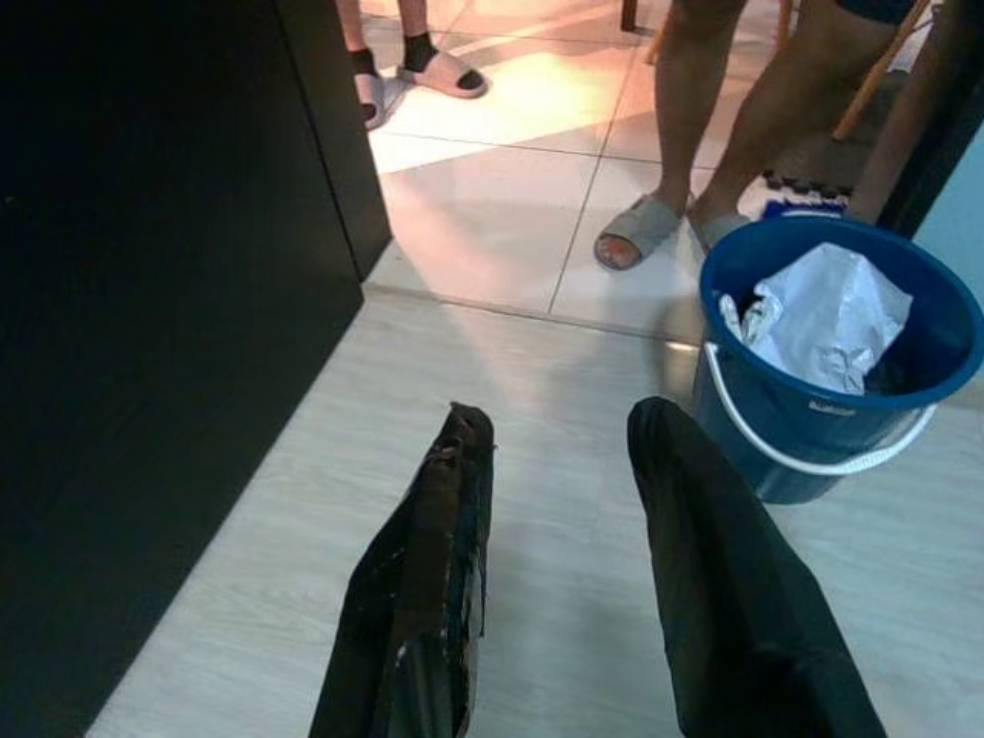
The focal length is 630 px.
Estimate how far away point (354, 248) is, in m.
1.056
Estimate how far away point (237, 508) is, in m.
0.870
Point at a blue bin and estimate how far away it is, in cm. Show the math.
Position in the image: (794, 437)
Edges: (733, 233), (906, 445)
Size in pixels = √((906 − 733)² + (445 − 233)²) = 274 px
Real size ≈ 29.7 cm
Distance from the camera = focal length × real size ÷ size in pixels = 630 × 29.7 ÷ 274 = 68.3 cm
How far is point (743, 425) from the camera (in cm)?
68.9
